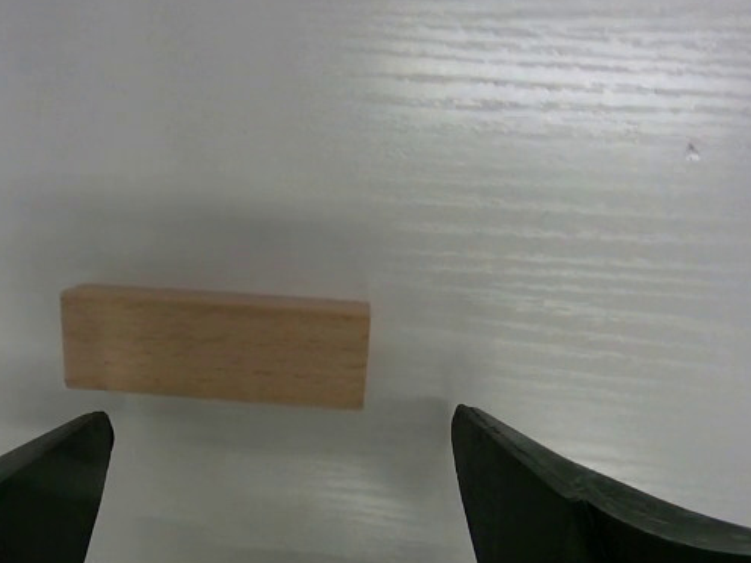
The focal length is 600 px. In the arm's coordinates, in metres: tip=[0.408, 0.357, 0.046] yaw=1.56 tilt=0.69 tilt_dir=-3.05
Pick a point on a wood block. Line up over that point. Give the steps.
Wood block: at (289, 350)
Going straight down, the gripper lands at: (285, 408)
Offset right in the image: about 0.003 m
Offset up in the image: about 0.019 m
Image right, in the arm's axes = (cos(yaw), sin(yaw)) = (cos(1.56), sin(1.56)) = (0.011, 1.000)
Image up, in the arm's axes = (-sin(yaw), cos(yaw)) = (-1.000, 0.011)
Move = offset right * image right + offset up * image up = 0.003 * (0.011, 1.000) + 0.019 * (-1.000, 0.011) = (-0.019, 0.003) m
New position = tip + move = (0.408, 0.357) + (-0.019, 0.003) = (0.389, 0.360) m
Length of the move = sqrt((-0.019)^2 + 0.003^2) = 0.019 m
Lined up already (within 0.02 m)? 0.019 < 0.02, so yes
